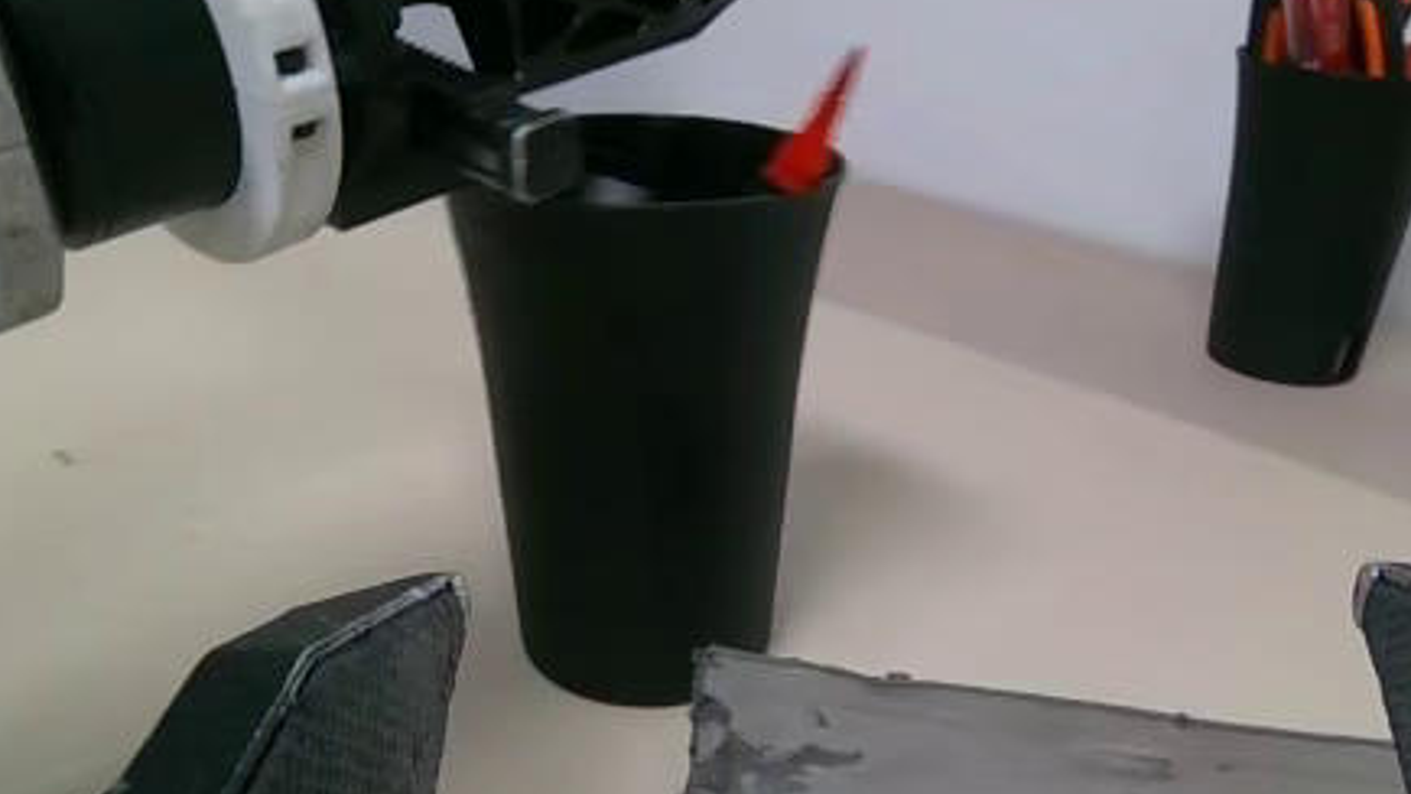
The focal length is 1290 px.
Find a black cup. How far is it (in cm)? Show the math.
Location: (635, 385)
Endpoints: (485, 384), (791, 431)
Span in the image = sqrt((791 - 485)^2 + (431 - 384)^2) = 310 px
Actual span: about 6.1 cm
Depth = focal length * actual span / span in the image = 1290 * 6.1 / 310 = 25.4 cm
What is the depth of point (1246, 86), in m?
0.463
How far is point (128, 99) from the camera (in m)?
0.151
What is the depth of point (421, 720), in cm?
9.3
